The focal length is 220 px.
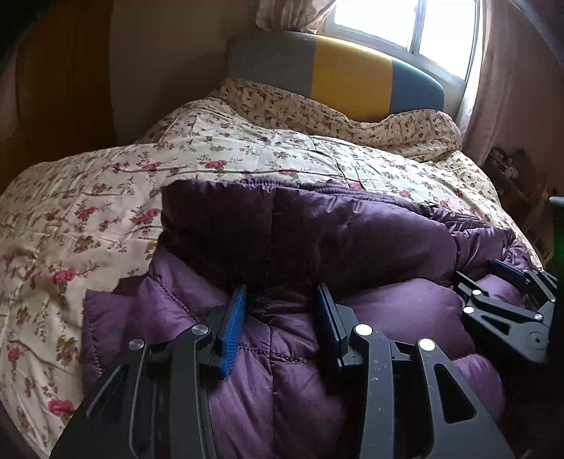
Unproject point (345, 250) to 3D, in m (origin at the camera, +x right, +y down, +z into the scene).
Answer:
(0.036, 0.008, 0.119)

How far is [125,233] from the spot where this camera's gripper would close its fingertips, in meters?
0.169

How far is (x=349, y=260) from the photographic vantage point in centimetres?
11.9

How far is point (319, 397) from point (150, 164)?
0.335m

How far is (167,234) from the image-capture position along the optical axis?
0.125 meters

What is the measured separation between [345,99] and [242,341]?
968mm

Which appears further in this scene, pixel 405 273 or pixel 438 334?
pixel 405 273

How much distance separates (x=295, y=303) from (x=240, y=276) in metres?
0.034

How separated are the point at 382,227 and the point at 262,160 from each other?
230mm

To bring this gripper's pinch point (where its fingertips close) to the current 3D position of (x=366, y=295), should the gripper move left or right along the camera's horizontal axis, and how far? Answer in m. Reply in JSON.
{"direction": "right", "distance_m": 0.049}

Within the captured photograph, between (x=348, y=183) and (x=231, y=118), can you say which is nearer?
(x=348, y=183)

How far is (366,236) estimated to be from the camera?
0.121m

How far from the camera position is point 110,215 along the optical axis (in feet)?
0.631

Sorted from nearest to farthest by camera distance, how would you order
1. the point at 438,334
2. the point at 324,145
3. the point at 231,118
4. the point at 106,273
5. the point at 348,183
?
the point at 438,334
the point at 106,273
the point at 348,183
the point at 324,145
the point at 231,118

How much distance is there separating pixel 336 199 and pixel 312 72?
0.879 metres

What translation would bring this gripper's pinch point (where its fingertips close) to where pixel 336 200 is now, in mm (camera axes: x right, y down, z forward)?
(35, -58, 4)

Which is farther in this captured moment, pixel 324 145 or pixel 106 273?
pixel 324 145

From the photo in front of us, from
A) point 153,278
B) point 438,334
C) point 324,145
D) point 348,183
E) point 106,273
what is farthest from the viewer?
point 324,145

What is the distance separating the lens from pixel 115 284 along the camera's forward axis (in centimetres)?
13.5

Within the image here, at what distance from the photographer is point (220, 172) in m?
0.270

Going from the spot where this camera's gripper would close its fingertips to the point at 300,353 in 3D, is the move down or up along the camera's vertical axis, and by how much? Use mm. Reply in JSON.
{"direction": "down", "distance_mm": 18}

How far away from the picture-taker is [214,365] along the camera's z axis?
0.202 feet

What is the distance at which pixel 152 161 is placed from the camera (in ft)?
0.891

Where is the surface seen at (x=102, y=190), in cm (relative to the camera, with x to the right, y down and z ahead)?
(-24.4, -6.2, 21.5)

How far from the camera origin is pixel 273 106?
76.9 centimetres

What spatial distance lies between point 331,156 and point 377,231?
0.872 ft

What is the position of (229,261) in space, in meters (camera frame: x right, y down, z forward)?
(-0.030, 0.014, 0.121)
